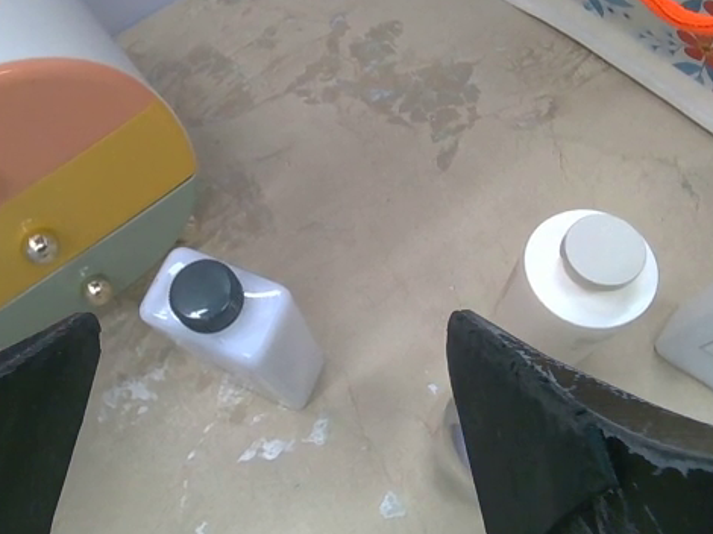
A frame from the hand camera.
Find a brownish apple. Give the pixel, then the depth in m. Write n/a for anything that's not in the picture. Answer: n/a
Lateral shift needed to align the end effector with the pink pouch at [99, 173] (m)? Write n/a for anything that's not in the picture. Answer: n/a
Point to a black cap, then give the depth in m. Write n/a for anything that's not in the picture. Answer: [207, 295], 0.288 meters
